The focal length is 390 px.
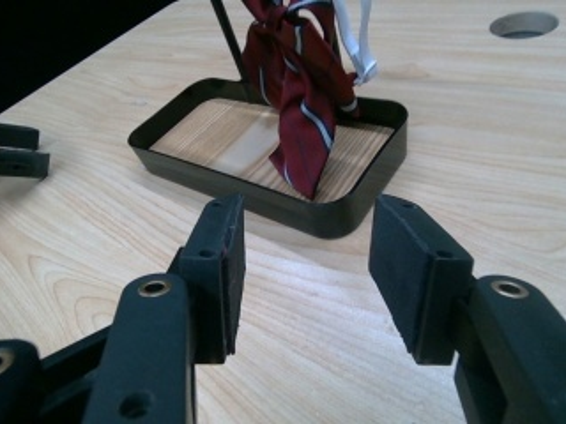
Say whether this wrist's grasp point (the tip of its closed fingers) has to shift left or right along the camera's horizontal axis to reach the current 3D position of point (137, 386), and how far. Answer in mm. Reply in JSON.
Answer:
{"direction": "left", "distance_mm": 26}

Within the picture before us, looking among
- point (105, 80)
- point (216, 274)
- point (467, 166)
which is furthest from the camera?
point (105, 80)

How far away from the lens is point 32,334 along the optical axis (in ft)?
0.753

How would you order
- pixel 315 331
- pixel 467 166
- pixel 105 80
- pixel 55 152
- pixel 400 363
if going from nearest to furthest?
pixel 400 363 → pixel 315 331 → pixel 467 166 → pixel 55 152 → pixel 105 80

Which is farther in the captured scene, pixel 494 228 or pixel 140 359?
pixel 494 228

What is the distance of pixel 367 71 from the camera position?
0.203 meters

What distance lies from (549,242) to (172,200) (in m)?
0.233

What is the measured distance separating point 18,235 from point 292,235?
232 millimetres

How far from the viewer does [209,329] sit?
0.254 feet

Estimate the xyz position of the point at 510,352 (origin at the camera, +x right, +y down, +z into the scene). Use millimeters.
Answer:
(33, 20, 56)

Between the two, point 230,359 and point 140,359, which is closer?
point 140,359

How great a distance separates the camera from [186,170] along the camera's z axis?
266mm

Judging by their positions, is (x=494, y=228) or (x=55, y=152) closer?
(x=494, y=228)

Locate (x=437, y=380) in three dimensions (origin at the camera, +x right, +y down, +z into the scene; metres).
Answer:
(0.063, 0.069, 0.157)

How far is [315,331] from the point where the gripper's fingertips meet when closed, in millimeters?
90

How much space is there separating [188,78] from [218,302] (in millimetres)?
399

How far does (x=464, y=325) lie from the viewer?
0.073 meters

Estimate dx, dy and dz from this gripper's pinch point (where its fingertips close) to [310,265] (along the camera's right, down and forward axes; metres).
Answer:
(0.008, 0.023, 0.100)

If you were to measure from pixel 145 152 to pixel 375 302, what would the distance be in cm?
19.9

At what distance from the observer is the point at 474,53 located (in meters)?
0.313

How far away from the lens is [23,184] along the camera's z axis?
36.2 cm

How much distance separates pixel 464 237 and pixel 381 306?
58 mm

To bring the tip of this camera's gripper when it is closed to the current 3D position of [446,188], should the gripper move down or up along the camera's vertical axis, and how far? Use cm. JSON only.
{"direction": "up", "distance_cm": 2.0}

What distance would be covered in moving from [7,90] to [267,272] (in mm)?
999

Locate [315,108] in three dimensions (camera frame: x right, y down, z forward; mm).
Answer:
(18, -57, 213)

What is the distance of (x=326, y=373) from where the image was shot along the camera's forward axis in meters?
0.171

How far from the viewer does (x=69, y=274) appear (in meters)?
0.258
